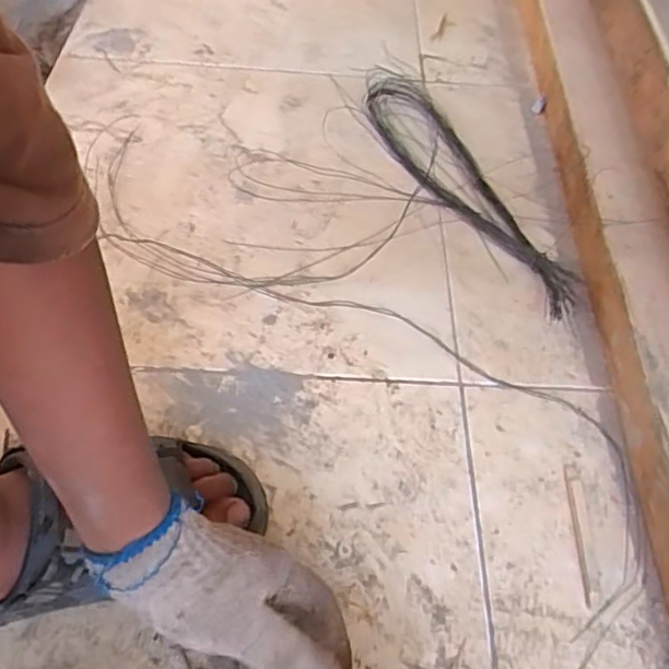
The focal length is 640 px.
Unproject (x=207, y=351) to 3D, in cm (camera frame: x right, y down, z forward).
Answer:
(-11.8, 1.6, 59.7)

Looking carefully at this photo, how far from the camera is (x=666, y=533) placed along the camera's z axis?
48.6 centimetres

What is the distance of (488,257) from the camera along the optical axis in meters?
0.684

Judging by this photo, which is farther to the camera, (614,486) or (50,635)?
(614,486)

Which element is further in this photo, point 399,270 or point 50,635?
point 399,270

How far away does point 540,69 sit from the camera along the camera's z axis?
880 mm

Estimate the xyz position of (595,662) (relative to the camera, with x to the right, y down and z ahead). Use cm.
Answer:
(18.5, 23.3, 45.6)

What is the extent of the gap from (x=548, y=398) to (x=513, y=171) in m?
0.299

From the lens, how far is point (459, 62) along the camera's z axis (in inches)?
35.89

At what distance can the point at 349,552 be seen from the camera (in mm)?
495

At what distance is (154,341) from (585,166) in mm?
500

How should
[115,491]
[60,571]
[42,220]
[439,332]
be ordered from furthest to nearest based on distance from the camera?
[439,332] > [60,571] > [115,491] > [42,220]

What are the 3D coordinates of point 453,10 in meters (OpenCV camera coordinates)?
(0.183, -0.499, 0.990)

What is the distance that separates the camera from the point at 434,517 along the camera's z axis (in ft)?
1.692

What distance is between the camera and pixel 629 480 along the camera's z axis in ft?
1.738

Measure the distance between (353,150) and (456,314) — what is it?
25.9 centimetres

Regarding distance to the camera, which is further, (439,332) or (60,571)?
(439,332)

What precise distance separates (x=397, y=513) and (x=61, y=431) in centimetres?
30.0

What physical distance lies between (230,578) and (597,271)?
484 mm

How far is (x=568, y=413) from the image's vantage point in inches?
22.70

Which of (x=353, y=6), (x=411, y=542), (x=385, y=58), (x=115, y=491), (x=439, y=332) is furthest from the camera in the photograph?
(x=353, y=6)

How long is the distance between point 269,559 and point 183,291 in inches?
13.77

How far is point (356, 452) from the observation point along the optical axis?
0.545m
